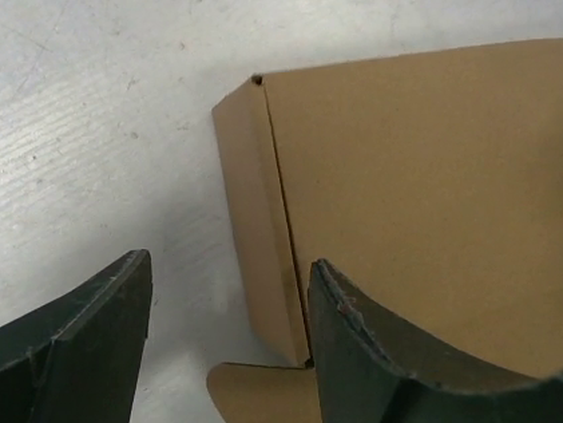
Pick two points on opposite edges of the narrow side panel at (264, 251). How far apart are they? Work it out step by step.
Actual size ≈ 9.4 cm
Edges: (236, 90), (282, 355)
Apparent size = sqrt((282 - 236)^2 + (355 - 90)^2) = 269 px
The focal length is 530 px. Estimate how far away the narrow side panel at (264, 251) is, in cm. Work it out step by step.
Depth = focal length * actual size / apparent size = 530 * 9.4 / 269 = 18.5 cm
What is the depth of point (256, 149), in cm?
17.2
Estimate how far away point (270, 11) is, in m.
0.216
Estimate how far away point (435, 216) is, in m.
0.185
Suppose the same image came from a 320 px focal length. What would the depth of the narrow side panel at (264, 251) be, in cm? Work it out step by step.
Depth = focal length * actual size / apparent size = 320 * 9.4 / 269 = 11.2 cm
